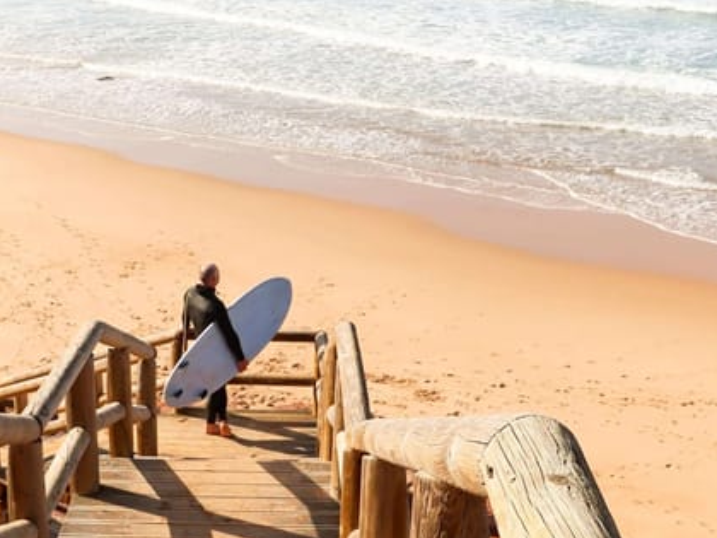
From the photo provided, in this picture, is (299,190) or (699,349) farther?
(299,190)

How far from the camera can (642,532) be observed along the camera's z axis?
977 centimetres

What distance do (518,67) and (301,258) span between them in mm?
13903

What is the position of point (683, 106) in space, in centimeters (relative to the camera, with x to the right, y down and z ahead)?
(693, -345, 2520)

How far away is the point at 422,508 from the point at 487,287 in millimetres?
13227

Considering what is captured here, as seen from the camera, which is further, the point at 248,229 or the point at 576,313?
the point at 248,229

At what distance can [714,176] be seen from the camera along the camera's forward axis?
67.3 ft

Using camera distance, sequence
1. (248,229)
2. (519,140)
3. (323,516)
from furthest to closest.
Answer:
(519,140) → (248,229) → (323,516)

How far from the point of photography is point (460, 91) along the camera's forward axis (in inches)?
1041

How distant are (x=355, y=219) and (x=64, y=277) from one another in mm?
4810

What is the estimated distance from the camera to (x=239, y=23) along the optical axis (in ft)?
115

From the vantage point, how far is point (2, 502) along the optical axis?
25.7ft

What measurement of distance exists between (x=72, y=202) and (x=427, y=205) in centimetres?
606

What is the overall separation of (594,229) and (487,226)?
1.65m

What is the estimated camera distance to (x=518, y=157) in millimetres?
21535

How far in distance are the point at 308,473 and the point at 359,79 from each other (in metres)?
20.7

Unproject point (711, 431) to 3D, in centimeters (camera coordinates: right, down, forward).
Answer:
(359, 168, 1178)

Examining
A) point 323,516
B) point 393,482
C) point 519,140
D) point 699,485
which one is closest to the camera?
point 393,482

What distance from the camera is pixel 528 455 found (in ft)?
5.89

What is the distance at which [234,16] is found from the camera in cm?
3598

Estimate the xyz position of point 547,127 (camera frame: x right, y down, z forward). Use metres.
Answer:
(3.78, -2.85, 23.53)

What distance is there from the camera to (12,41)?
32491mm
